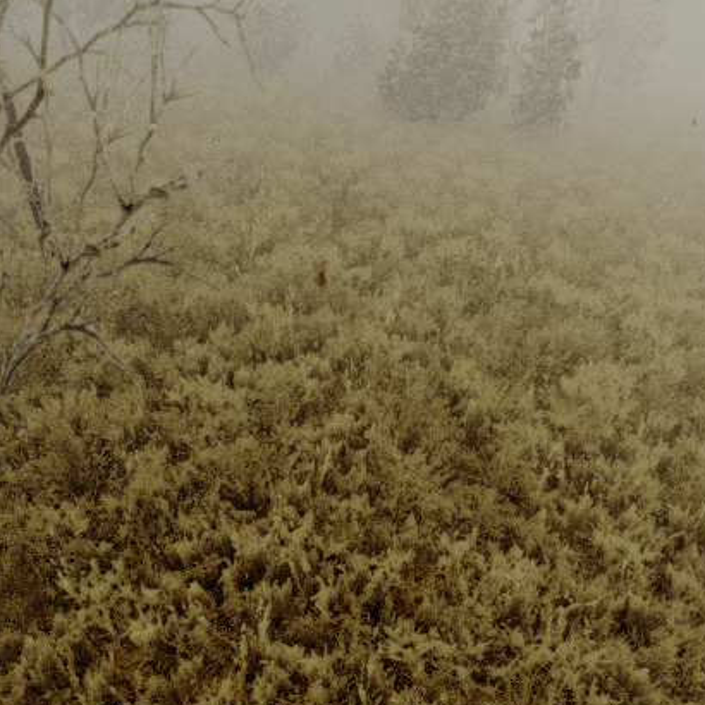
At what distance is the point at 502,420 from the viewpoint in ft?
15.7

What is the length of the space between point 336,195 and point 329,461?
6387mm

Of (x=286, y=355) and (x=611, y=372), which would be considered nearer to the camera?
(x=611, y=372)

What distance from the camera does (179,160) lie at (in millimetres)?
11946

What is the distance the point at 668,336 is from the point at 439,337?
9.05 feet

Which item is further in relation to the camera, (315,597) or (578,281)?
(578,281)

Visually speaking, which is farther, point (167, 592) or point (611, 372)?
point (611, 372)

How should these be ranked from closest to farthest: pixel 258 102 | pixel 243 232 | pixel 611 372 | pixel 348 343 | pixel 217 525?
pixel 217 525 < pixel 611 372 < pixel 348 343 < pixel 243 232 < pixel 258 102

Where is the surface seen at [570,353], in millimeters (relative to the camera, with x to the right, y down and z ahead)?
(2191, 15, 5451)

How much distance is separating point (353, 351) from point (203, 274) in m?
2.59

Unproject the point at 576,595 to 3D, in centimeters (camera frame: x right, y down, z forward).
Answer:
(149, 161, 353)

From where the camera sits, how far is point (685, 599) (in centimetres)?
364

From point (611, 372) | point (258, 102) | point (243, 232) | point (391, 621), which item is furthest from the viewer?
point (258, 102)

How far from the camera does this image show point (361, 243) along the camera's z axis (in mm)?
8069

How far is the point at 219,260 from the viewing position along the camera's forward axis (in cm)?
786

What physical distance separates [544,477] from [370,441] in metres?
1.47

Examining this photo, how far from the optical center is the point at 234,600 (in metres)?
3.33

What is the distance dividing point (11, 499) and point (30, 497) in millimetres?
123

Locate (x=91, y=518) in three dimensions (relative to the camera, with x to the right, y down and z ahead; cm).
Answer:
(-181, 116, 386)

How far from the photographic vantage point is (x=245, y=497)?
13.5ft

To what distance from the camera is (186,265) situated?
7.30m

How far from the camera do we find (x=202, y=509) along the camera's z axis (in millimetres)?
4077

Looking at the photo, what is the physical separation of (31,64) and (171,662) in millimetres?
24910
